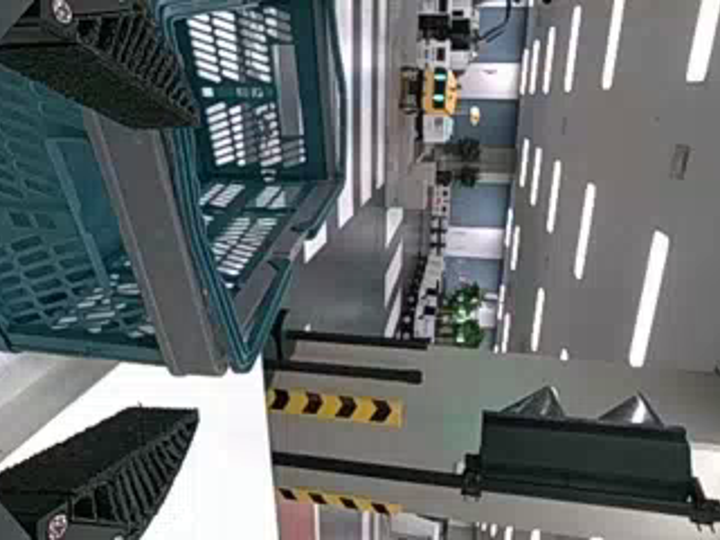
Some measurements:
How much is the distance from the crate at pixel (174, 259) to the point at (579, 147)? Straight-line distance, the crate at pixel (174, 259) to the point at (579, 147): 755 centimeters.
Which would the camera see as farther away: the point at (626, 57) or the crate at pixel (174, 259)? When the point at (626, 57) and the crate at pixel (174, 259) are compared by camera distance, the farther is the point at (626, 57).
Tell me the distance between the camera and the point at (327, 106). The range from the camera to the point at (327, 106) is 47 centimeters.
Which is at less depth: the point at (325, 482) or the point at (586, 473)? Weighing the point at (325, 482) against the point at (586, 473) for camera distance, the nearer is the point at (586, 473).
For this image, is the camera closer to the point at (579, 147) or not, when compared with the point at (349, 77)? Nope.
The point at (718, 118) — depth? From the viewpoint of this photo, the point at (718, 118) is 310 centimeters away.
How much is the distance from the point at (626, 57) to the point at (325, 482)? In the real scene, the point at (626, 57) and the point at (325, 482) are separated by 517 centimeters, point to point.
